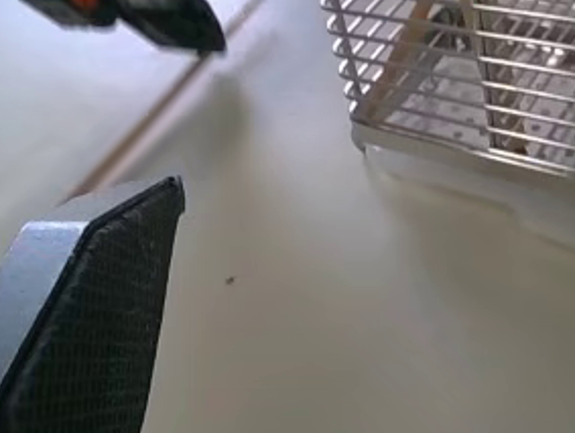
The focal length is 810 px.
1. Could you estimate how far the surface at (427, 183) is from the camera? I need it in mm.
317
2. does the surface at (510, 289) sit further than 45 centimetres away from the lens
no
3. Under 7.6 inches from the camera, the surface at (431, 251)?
no
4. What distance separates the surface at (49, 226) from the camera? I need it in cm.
8.0
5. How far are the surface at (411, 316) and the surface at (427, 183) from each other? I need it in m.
0.066
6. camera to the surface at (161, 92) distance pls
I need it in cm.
41.1
